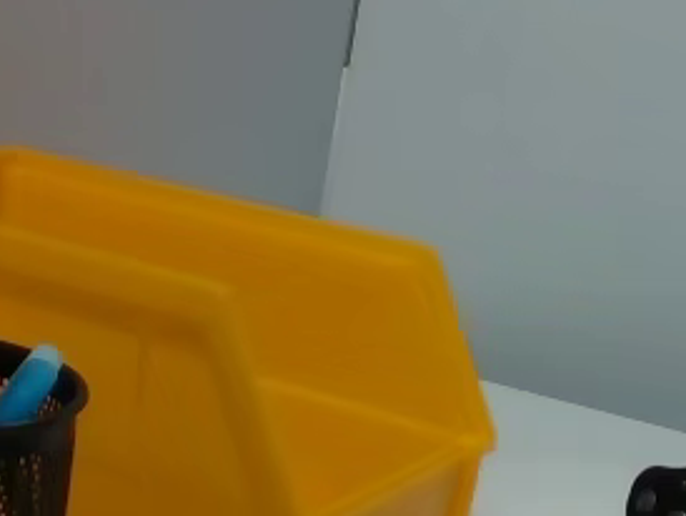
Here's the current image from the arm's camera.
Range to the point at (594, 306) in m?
0.902 m
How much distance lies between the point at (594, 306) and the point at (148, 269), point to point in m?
0.529 m
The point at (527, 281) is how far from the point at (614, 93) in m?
0.123 m
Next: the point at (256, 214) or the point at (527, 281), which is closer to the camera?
The point at (256, 214)
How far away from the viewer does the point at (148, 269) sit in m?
0.414 m
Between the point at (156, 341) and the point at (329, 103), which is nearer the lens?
The point at (156, 341)
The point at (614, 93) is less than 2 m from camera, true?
Yes
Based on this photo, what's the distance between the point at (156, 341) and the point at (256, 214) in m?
0.141 m
